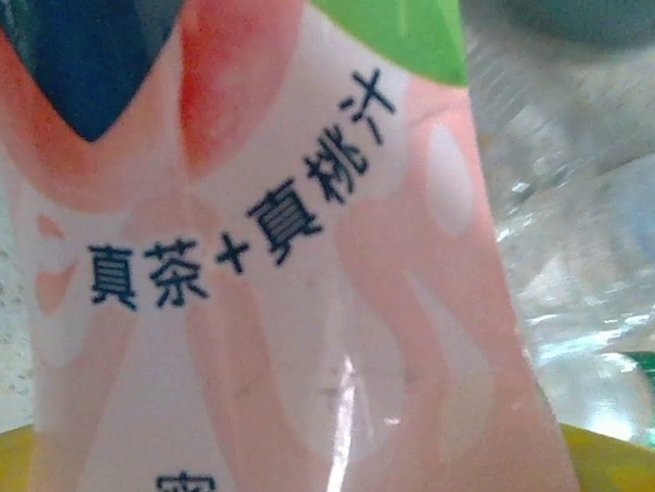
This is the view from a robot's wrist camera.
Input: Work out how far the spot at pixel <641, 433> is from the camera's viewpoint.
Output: around 218 mm
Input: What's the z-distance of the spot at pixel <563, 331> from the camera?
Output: around 225 mm
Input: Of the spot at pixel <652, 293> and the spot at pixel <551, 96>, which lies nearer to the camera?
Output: the spot at pixel <652, 293>
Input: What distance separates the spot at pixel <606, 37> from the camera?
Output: around 254 mm
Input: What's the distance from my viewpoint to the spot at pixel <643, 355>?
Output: around 234 mm
